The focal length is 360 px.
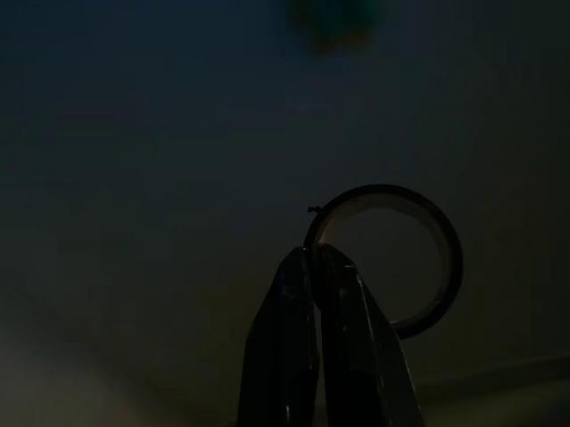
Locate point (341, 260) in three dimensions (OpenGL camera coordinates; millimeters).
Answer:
(15, -13, -96)

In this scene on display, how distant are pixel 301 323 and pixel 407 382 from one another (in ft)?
0.075

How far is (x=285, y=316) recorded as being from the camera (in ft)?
0.255

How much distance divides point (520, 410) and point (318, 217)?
97.7 cm

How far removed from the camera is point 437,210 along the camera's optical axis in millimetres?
109

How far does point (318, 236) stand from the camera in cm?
11.2

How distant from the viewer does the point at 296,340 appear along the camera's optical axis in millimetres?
73

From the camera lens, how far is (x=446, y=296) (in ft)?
0.340

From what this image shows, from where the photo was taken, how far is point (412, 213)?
0.369ft

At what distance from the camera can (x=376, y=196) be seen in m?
0.114

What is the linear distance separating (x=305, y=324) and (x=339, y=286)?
12 mm

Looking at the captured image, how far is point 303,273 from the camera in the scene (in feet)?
0.298

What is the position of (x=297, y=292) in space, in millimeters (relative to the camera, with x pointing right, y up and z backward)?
(3, -18, -83)

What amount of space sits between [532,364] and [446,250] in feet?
2.898

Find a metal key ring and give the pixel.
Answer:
(392, 259)
